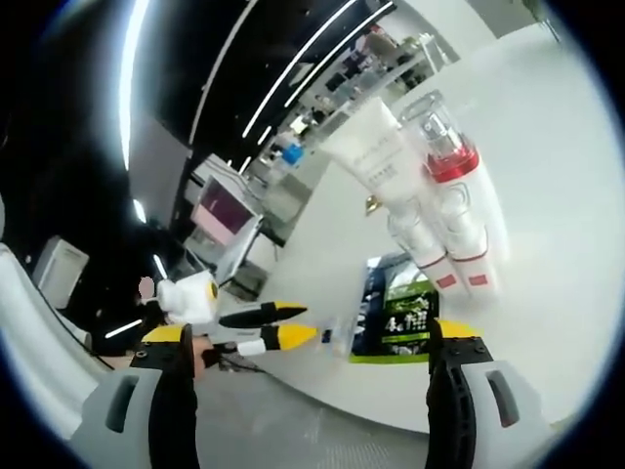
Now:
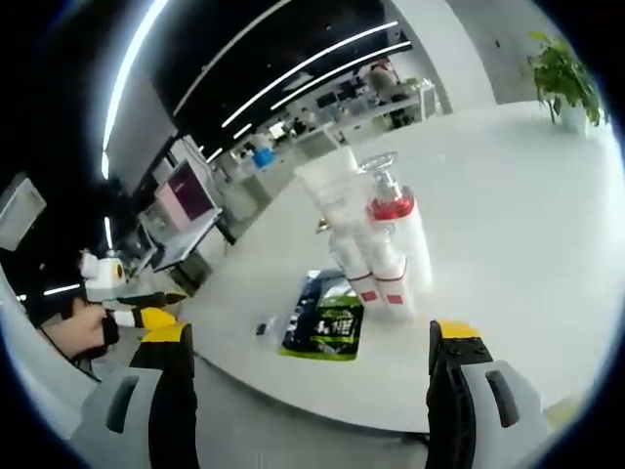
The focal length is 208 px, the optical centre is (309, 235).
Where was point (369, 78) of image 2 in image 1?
[369, 47]
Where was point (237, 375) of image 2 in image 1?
[307, 390]
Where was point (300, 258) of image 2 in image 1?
[356, 248]
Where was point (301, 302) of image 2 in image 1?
[365, 298]
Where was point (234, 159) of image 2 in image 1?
[265, 164]
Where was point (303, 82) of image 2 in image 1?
[306, 72]
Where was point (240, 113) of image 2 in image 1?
[257, 119]
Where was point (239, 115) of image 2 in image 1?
[256, 121]
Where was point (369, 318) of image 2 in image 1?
[447, 305]
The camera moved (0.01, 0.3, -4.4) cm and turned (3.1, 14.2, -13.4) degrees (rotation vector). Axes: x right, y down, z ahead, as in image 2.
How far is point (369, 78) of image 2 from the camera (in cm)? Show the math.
Same point in image 1: (369, 47)
Lens distortion: too large to triangulate
Depth by eye ≈ 307.1 cm
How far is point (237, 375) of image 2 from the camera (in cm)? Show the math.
Same point in image 1: (307, 390)
Lens distortion: too large to triangulate
Depth by eye ≈ 25.1 cm
